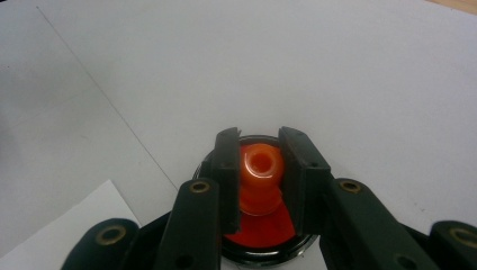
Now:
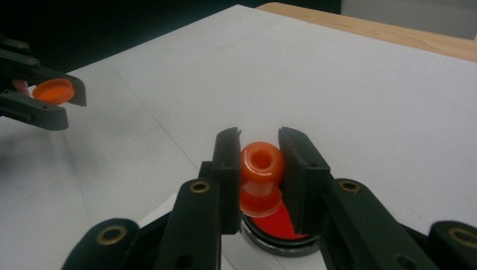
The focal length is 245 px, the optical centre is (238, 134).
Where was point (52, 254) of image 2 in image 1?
out of view
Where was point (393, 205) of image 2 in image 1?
[390, 194]
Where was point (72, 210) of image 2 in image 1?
out of view
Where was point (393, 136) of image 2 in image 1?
[389, 105]
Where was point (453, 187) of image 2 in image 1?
[461, 170]
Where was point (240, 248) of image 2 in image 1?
hidden
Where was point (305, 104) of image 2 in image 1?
[284, 61]
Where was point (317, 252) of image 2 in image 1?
[296, 259]
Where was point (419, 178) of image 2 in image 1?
[420, 159]
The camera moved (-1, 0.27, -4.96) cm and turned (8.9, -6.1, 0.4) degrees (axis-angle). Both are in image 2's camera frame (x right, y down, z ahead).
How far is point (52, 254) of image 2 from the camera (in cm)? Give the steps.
Same point in image 1: out of view, so can't triangulate
Estimated depth ≈ 17.6 cm
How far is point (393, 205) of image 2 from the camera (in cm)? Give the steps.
Same point in image 1: (390, 194)
Lens distortion: small
With the camera's turn undone = (390, 194) rotated by (-8.9, 6.1, -0.4) degrees = (439, 242)
Disparity in x = 439 - 393 = 46 px
Pixels from centre = 439 - 238 = 201 px
Depth = (focal length × move right - pixels from centre × move ahead) / disparity = (245 × (-1) - 201 × (-4.96)) / 46 = (-245 - (-996.96)) / 46 = 751.96 / 46 = 16.3 cm
